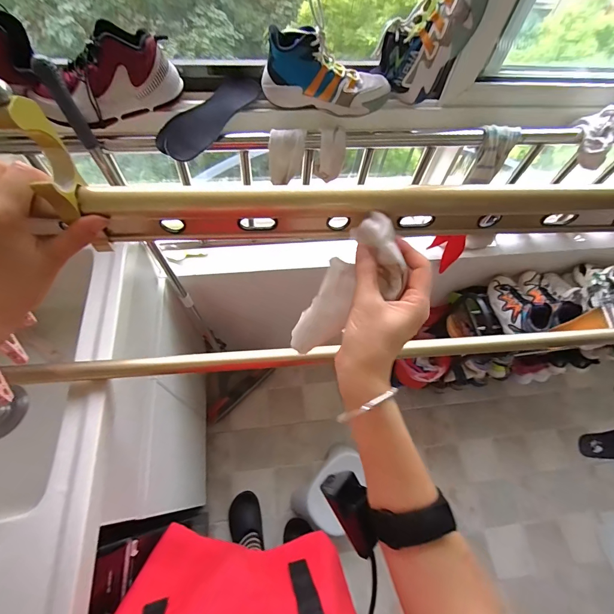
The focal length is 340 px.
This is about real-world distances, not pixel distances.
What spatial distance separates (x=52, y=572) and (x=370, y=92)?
2.857ft

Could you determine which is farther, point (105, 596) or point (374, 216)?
point (105, 596)

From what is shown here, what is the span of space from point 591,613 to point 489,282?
1177 millimetres

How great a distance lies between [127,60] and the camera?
0.553 meters

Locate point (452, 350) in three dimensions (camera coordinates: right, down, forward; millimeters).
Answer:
(253, 76, 590)

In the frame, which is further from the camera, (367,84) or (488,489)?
(488,489)

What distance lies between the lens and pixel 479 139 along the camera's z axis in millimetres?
709

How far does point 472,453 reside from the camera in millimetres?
1350

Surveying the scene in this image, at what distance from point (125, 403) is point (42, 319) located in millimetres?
262

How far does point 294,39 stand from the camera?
58.2 centimetres

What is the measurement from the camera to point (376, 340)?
26.4 cm

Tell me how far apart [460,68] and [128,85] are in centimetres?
61.5

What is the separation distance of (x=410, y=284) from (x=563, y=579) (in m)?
1.624

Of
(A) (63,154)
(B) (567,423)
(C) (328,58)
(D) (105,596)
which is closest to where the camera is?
(A) (63,154)

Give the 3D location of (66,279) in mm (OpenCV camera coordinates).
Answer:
(-476, -55, 668)

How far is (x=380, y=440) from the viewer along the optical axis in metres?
0.265

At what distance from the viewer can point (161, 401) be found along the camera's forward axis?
2.614 ft

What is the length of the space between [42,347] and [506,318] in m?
1.212

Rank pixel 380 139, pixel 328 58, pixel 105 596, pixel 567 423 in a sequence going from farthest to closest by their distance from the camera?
pixel 567 423, pixel 380 139, pixel 328 58, pixel 105 596

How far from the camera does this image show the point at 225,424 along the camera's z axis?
4.386 ft

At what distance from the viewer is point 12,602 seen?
403 millimetres

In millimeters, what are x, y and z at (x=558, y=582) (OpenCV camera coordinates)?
(917, 1006, 1235)

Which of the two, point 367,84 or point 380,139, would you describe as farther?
point 380,139
